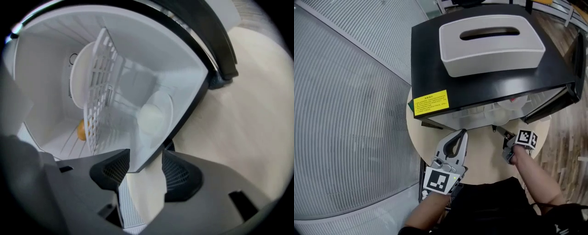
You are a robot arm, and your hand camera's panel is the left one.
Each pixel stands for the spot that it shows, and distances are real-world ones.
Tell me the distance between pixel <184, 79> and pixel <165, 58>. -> They're about 0.058 m apart.
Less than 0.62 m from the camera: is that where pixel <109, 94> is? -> yes
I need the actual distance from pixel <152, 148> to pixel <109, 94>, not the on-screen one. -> My estimate is 0.260 m.
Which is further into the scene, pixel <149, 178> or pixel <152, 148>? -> It's pixel <149, 178>.
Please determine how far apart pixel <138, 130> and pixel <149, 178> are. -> About 0.206 m.
